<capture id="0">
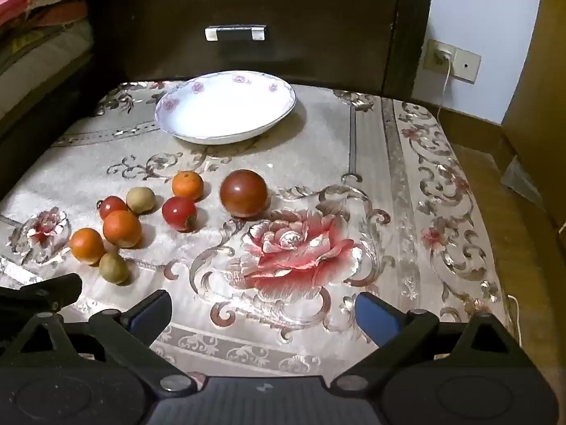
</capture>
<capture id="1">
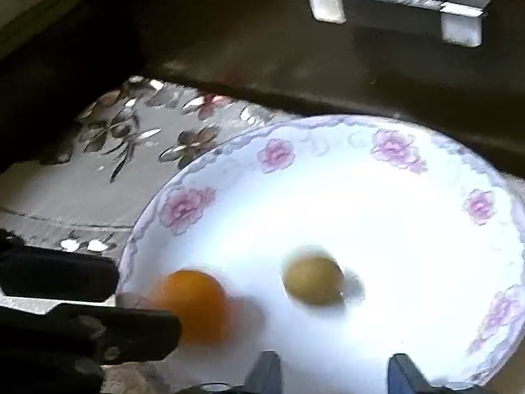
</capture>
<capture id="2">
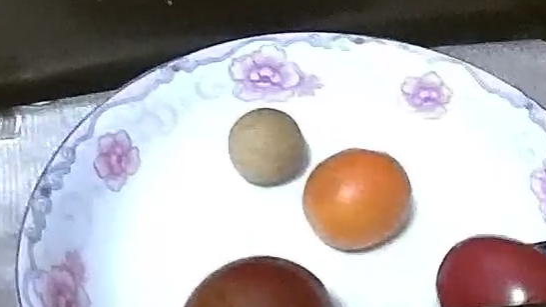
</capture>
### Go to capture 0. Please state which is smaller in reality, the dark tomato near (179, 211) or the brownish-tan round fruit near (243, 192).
dark tomato

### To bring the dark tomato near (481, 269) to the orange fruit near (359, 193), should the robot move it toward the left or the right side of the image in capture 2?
left

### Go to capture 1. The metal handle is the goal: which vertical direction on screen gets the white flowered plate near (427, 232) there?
up

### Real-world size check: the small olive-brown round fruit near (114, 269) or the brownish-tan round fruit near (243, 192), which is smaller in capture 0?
small olive-brown round fruit

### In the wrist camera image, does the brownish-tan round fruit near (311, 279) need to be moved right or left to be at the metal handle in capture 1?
right

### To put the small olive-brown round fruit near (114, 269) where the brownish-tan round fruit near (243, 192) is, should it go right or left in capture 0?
right

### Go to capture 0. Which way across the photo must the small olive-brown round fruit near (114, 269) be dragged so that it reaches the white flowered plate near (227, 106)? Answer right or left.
right

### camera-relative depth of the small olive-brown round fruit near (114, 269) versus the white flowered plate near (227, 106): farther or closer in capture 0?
closer

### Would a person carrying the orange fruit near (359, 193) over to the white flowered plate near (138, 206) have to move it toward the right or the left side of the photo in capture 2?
left

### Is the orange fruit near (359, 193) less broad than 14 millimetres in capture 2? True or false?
False

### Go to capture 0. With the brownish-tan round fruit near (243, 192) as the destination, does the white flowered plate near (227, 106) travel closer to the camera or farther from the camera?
closer

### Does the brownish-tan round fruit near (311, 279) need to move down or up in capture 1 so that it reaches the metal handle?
up

